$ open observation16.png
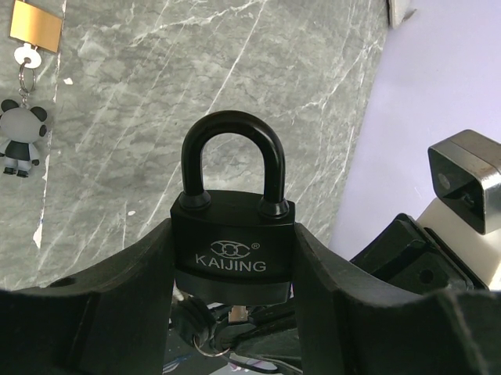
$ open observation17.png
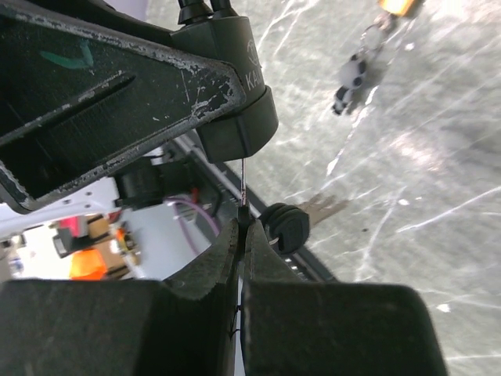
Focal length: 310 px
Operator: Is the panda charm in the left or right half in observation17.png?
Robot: Right.
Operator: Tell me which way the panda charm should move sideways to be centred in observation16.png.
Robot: Right.
